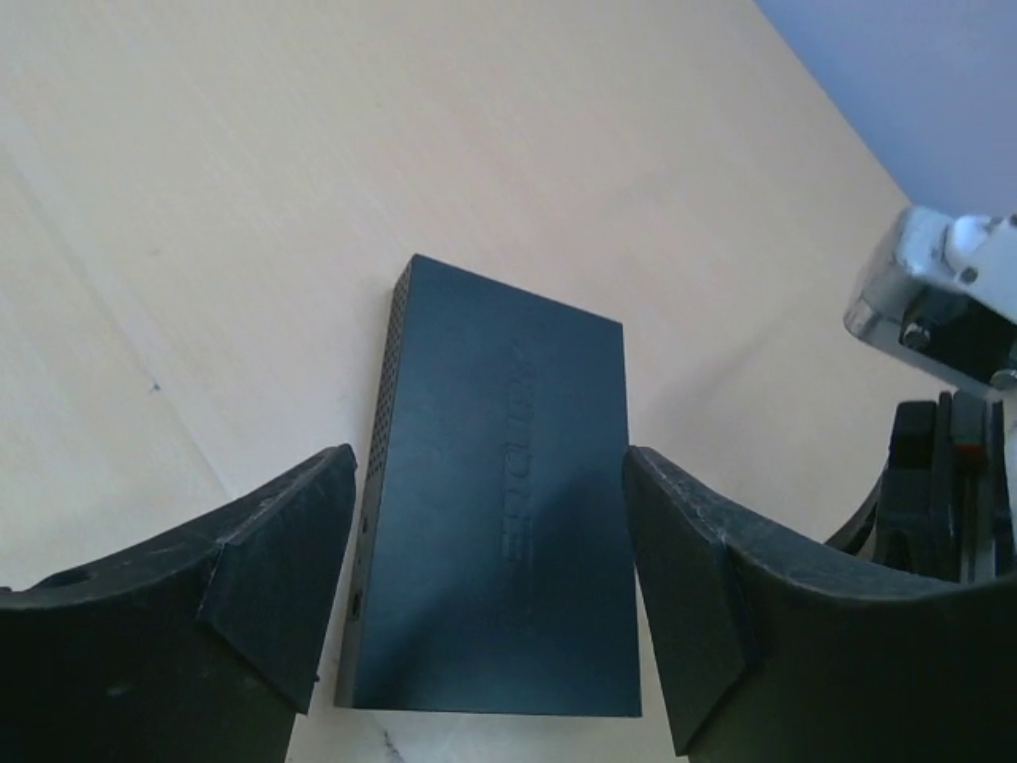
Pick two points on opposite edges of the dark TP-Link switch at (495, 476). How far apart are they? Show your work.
True size: about 15.5 cm
Edges: (488, 710), (502, 285)
Size in the image = sqrt((502 - 488)^2 + (710 - 285)^2) = 425 px
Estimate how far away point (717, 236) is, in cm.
38.4
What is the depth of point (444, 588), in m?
0.193
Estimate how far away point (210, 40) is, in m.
0.267
